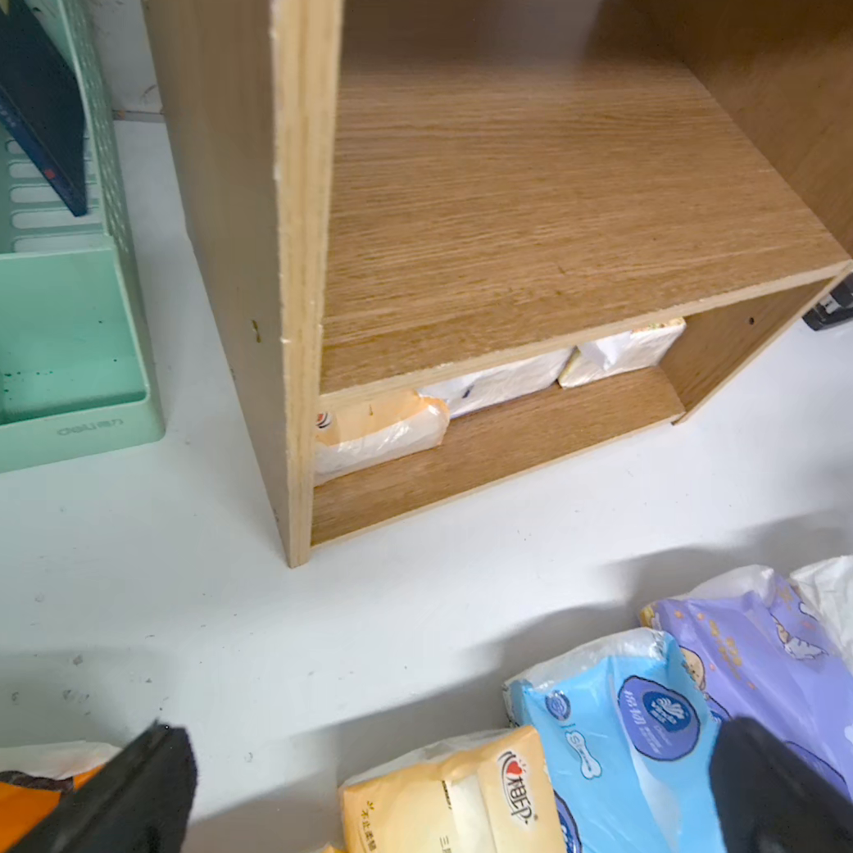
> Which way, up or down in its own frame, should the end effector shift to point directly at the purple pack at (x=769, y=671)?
Down.
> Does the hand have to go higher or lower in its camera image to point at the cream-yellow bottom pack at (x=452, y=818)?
Down.
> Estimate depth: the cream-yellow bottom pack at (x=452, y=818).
Roughly 24.3 centimetres.
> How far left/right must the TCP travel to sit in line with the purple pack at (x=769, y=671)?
Right by 17.8 centimetres.
